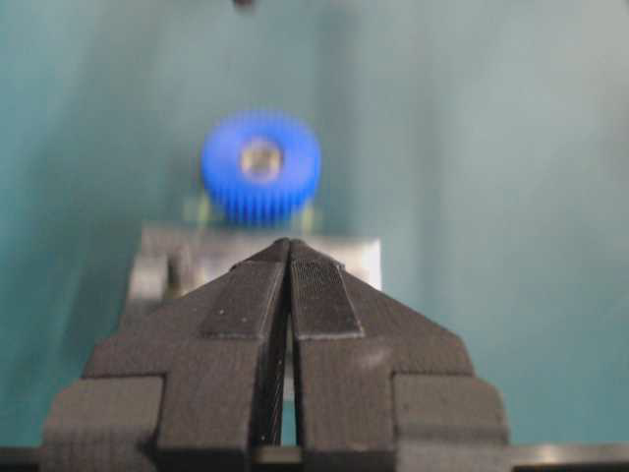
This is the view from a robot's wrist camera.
### Depth-wise, pixel x=122, y=53 or pixel x=485, y=253: which comes first? Reply in plain English.
Pretty sure it's pixel x=485, y=253.

### How far into the scene is pixel x=332, y=89, counting from the camera? Reply in plain English.
Roughly 19.4 inches from the viewpoint.

### Pixel x=601, y=442 is how far from the camera? Reply in plain English.
It's roughly 13.8 inches from the lens.

### Guess how far pixel x=601, y=164 is from the lens. Reply in plain English.
Depth: 18.4 inches.

### Length of the straight line joining pixel x=485, y=253 and pixel x=332, y=89? Reply in plain English.
The distance is about 6.9 inches.

